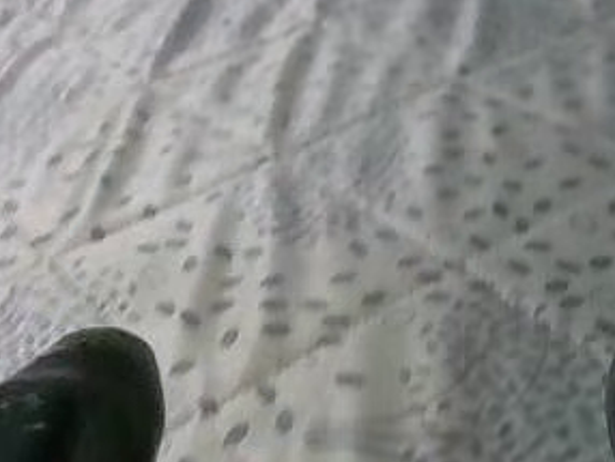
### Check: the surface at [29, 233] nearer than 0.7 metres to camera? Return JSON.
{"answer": true}

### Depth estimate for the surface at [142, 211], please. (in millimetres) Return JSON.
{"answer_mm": 336}

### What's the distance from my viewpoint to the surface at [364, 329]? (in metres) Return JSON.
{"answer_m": 0.27}

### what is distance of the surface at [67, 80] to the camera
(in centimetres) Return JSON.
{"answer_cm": 44}

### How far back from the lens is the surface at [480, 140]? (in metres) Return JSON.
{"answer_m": 0.35}

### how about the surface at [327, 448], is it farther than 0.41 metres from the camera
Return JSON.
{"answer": false}

